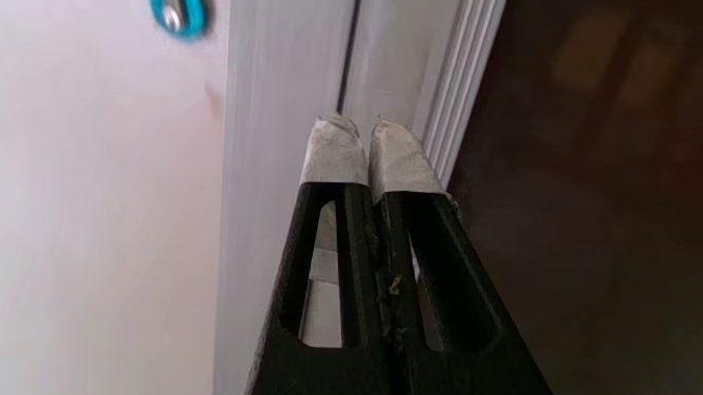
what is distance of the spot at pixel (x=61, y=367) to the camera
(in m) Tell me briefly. The camera is 0.900 m from the spot at pixel (x=61, y=367).
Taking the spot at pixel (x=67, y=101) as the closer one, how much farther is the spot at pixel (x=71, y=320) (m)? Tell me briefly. The spot at pixel (x=71, y=320) is 0.230 m farther back.
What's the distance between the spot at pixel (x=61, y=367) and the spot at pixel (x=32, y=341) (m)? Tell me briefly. That's roughly 0.052 m.
